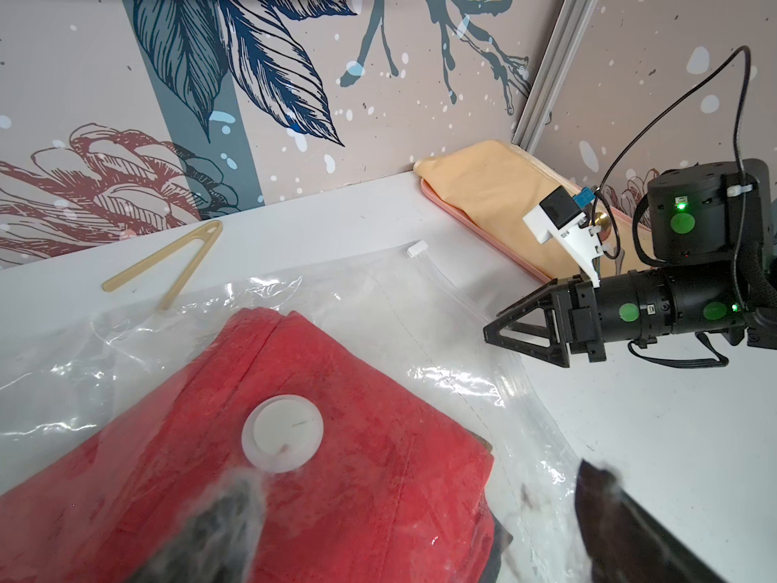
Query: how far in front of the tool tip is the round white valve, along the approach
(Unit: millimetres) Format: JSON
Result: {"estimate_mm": 110}
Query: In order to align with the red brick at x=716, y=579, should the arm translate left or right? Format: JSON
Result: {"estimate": null}
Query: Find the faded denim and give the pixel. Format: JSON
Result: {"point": null}
